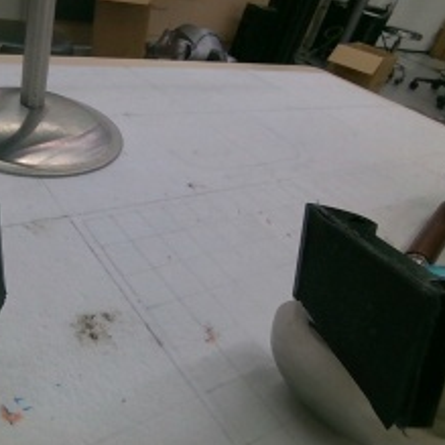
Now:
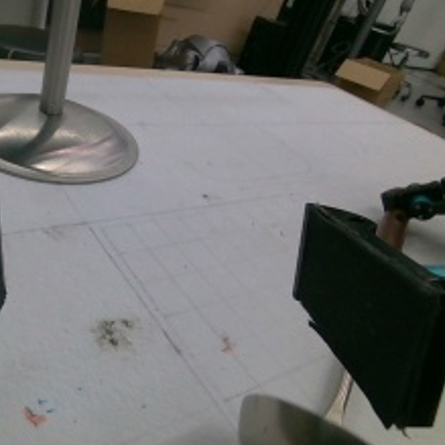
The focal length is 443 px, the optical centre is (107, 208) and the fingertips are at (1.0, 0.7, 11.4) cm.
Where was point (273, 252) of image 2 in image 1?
[259, 240]
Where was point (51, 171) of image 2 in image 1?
[33, 165]
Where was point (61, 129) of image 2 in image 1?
[43, 122]
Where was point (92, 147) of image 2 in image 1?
[75, 139]
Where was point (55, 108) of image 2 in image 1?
[36, 101]
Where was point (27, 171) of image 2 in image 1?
[8, 165]
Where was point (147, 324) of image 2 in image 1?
[128, 316]
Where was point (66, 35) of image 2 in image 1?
[43, 26]
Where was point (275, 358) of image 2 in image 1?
[259, 347]
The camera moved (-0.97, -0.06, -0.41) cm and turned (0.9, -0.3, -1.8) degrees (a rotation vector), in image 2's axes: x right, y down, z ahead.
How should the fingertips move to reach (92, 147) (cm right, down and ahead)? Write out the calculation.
Same point in image 1: (75, 139)
Lens distortion: small
With the camera's turn undone = (75, 139) rotated by (-0.9, 0.3, 1.8) degrees = (79, 145)
Parallax in x = 79 − 92 = -13 px
Pixels from centre = 79 − 107 = -28 px
Depth = (focal length × move right − pixels from centre × move ahead) ÷ parallax = (443 × (-0.97) − (-28) × (-0.41)) ÷ (-13) = (-429.71 − 11.48) ÷ (-13) = -441.19 ÷ (-13) = 33.9 cm
Right of the camera = (x − centre x) × depth ÷ focal length = (92 − 107) × 33.9 ÷ 443 = -1.1 cm
Down from the camera = (y − centre y) × depth ÷ focal length = (147 − 208) × 33.9 ÷ 443 = -4.7 cm
Offset = (right, down, depth) − fingertips = (-1.1, -4.7, 33.9) − (1.0, 0.7, 11.4) = (-2.1, -5.4, 22.5) cm
Between the fingers? no
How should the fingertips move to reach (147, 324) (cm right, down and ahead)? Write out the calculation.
Same point in image 1: (128, 316)
Lens distortion: small
With the camera's turn undone = (128, 316) rotated by (-0.9, 0.3, 1.8) degrees = (127, 324)
Parallax in x = 127 − 147 = -20 px
Pixels from centre = 127 − 107 = 20 px
Depth = (focal length × move right − pixels from centre × move ahead) ÷ parallax = (443 × (-0.97) − 20 × (-0.41)) ÷ (-20) = (-429.71 − (-8.2)) ÷ (-20) = -421.51 ÷ (-20) = 21.1 cm
Right of the camera = (x − centre x) × depth ÷ focal length = (147 − 107) × 21.1 ÷ 443 = 1.9 cm
Down from the camera = (y − centre y) × depth ÷ focal length = (324 − 208) × 21.1 ÷ 443 = 5.5 cm
Offset = (right, down, depth) − fingertips = (1.9, 5.5, 21.1) − (1.0, 0.7, 11.4) = (0.9, 4.8, 9.7) cm
Between the fingers? no
